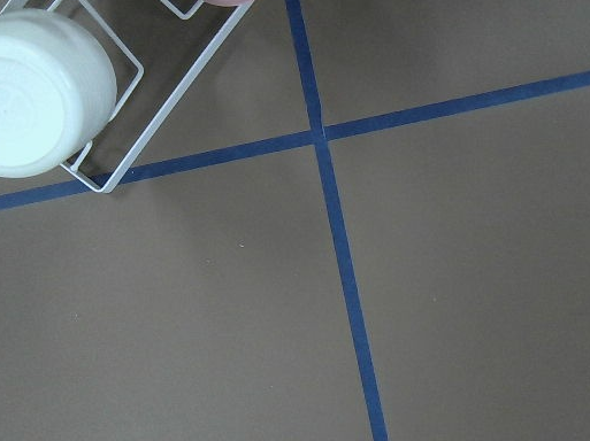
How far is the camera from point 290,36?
36.6 cm

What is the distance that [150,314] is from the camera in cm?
37.6

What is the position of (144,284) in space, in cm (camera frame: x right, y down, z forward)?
(-10.5, 4.5, 37.5)

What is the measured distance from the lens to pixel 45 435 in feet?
1.25

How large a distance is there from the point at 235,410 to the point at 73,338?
0.411 feet

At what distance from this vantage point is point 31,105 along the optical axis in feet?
0.71

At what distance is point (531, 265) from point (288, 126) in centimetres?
19.0

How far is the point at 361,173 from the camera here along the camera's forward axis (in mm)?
365

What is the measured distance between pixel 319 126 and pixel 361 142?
31mm

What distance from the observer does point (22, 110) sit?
216mm

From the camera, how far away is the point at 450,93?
36.0cm

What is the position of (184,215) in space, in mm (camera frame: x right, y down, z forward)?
(-77, -4, 373)

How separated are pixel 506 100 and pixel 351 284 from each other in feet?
0.53

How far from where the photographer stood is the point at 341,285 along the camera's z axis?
0.37 meters

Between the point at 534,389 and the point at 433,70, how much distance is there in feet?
0.75

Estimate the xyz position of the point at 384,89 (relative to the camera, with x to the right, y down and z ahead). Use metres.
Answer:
(0.061, -0.089, 0.363)

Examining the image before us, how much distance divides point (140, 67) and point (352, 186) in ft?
0.53

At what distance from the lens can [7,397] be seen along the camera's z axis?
0.38 meters
